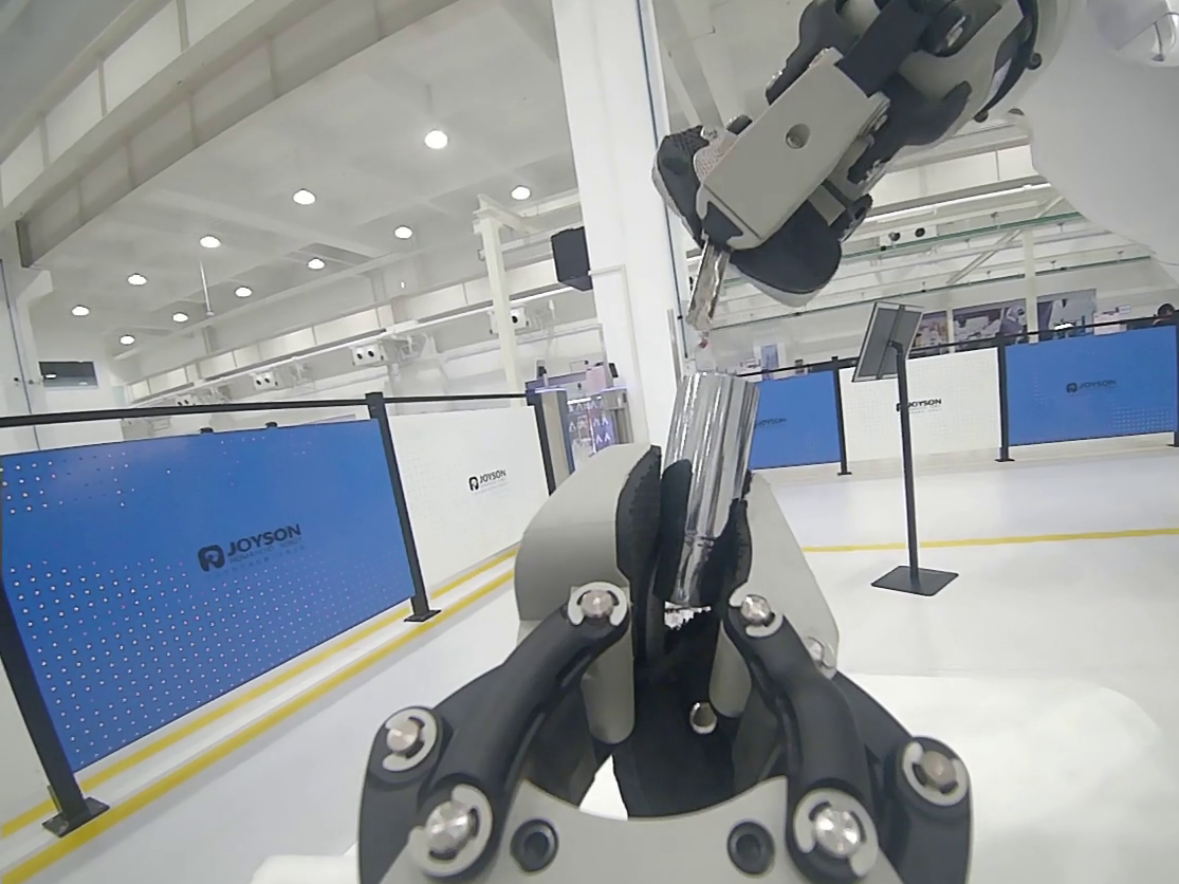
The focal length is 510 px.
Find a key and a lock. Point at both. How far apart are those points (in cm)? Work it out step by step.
Key: at (704, 290), depth ≈ 12.9 cm
Lock: at (704, 484), depth ≈ 11.2 cm
Gap in the image plane ≈ 5.0 cm
Depth gap = 12.9 − 11.2 = 1.7 cm
Distance = √(gap in the image plane² + depth gap²) = √(5.0² + 1.7²) = 5.3 cm
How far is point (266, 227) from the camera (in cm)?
539.5
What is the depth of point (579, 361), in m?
5.678
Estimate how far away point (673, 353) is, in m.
4.889
